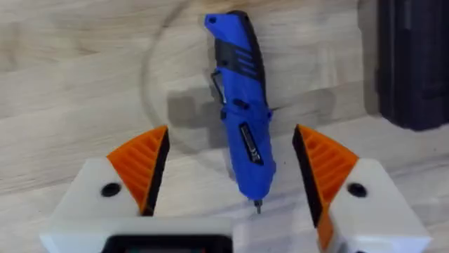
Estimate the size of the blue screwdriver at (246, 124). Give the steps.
Real size ≈ 22.8 cm
Endpoints: (227, 13), (261, 206)
Size in the image = √((261 - 227)² + (206 - 13)²) = 196 px
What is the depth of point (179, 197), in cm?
32.7
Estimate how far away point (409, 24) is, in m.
0.24
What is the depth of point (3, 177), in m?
0.30
